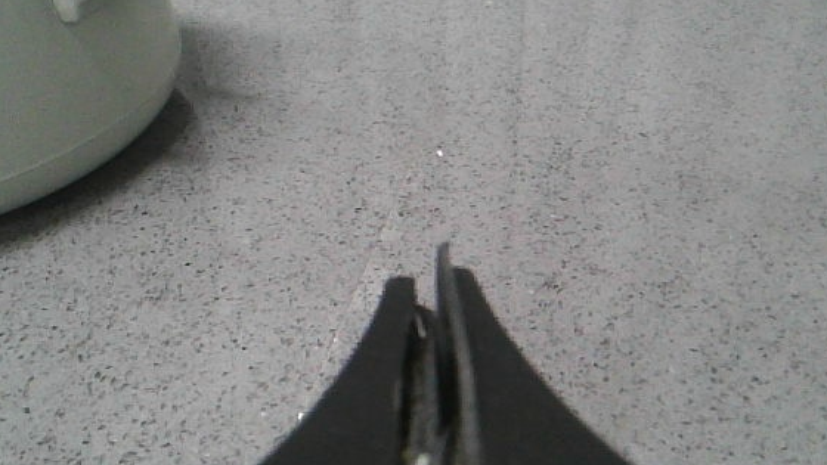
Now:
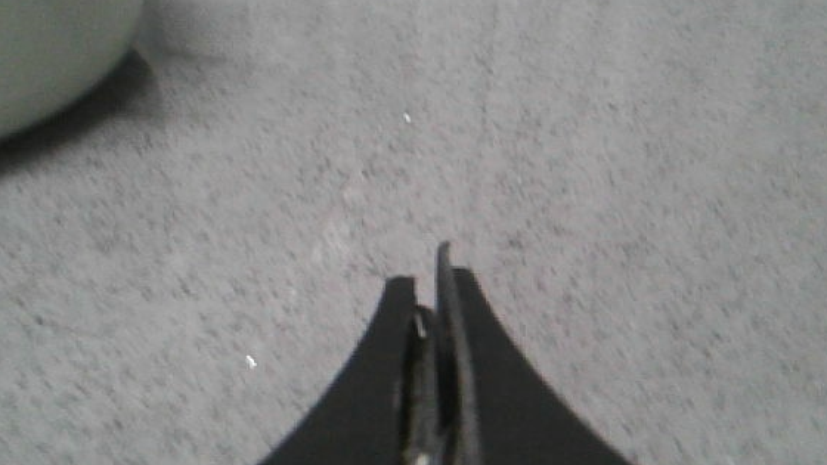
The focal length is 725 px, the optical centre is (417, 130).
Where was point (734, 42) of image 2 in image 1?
[765, 60]
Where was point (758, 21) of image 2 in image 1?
[789, 37]
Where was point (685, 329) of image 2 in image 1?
[724, 372]
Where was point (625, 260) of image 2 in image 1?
[661, 299]
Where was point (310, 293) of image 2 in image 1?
[353, 341]
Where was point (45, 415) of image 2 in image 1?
out of view
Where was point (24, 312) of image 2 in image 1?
[83, 366]
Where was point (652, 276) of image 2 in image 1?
[688, 316]
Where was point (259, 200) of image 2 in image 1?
[299, 245]
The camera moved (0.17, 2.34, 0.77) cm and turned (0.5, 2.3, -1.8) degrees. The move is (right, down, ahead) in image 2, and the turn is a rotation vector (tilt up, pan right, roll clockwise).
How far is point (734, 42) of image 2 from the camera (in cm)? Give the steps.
In image 1: (765, 60)
Lens distortion: small
Without the rotation = (765, 60) rotated by (-0.5, -2.3, 1.8) degrees = (731, 78)
Disparity in y = 78 − 42 = 36 px
Pixels from centre = 78 − 130 = -52 px
Depth = (focal length × move down − pixels from centre × move ahead) / disparity = (725 × 2.34 − (-52) × 0.77) / 36 = (1696.5 − (-40.04)) / 36 = 1736.54 / 36 = 48.2 cm
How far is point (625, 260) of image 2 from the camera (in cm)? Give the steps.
In image 1: (661, 299)
Lens distortion: small
Without the rotation = (661, 299) rotated by (-0.5, -2.3, 1.8) degrees = (624, 311)
Disparity in y = 311 − 260 = 51 px
Pixels from centre = 311 − 130 = 181 px
Depth = (focal length × move down − pixels from centre × move ahead) / disparity = (725 × 2.34 − 181 × 0.77) / 51 = (1696.5 − 139.37) / 51 = 1557.13 / 51 = 30.5 cm
